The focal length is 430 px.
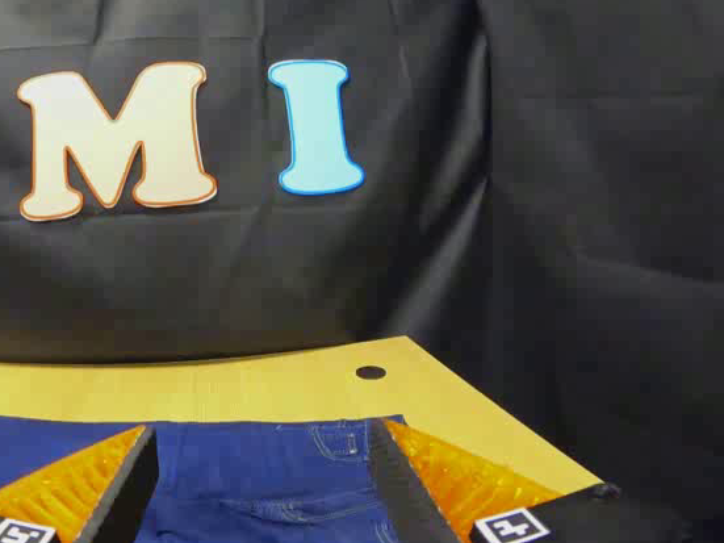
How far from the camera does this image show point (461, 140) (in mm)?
921

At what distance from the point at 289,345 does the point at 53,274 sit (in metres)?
0.48

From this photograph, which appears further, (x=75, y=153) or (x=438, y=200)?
(x=438, y=200)

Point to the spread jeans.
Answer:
(262,531)

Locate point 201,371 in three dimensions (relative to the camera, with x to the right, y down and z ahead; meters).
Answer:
(-0.275, 0.206, 0.689)

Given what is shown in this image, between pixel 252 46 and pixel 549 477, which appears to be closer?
pixel 549 477

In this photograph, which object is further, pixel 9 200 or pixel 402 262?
pixel 402 262

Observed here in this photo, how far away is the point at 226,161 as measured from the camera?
696mm

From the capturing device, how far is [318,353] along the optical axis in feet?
2.61

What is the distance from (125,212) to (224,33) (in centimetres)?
43.2

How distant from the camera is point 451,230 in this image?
37.86 inches

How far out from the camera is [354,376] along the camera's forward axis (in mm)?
701

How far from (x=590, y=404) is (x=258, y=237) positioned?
0.80 meters

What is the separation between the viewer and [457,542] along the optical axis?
7.4cm

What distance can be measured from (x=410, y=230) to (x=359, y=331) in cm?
26.5

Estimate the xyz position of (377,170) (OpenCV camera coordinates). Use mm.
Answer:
(37, -225, 818)

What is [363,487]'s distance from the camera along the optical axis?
0.42m

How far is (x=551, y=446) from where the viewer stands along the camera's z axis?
0.48m
